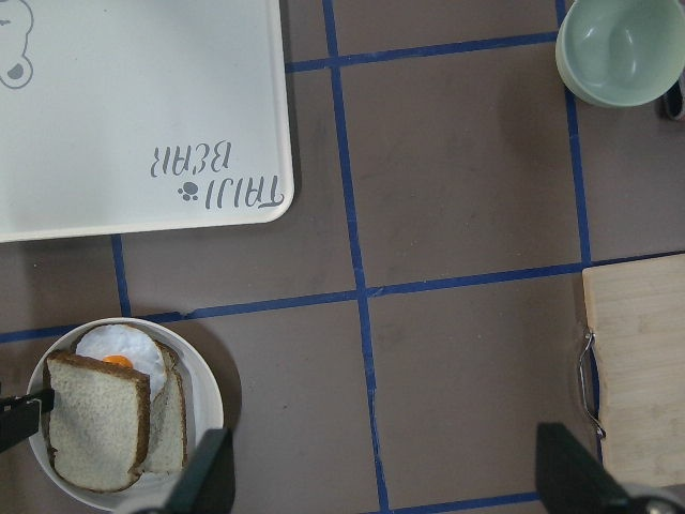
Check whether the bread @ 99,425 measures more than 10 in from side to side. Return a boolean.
false
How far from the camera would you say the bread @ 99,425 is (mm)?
Around 487 mm.
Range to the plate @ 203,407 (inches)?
Maybe 20.5 in.
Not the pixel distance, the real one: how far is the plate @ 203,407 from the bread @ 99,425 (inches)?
Roughly 3.9 in.
